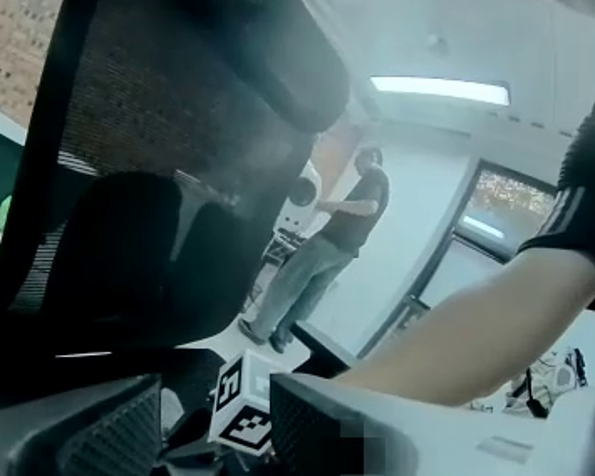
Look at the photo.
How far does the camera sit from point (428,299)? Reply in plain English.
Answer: The distance from the camera to point (428,299) is 8.6 ft.
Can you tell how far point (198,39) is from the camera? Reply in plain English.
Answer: The depth at point (198,39) is 0.9 ft.
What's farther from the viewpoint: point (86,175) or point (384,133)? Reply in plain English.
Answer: Between point (86,175) and point (384,133), the more distant from the lens is point (384,133).
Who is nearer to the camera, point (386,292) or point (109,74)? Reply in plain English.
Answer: When point (386,292) and point (109,74) are compared by distance to the camera, the closer is point (109,74).
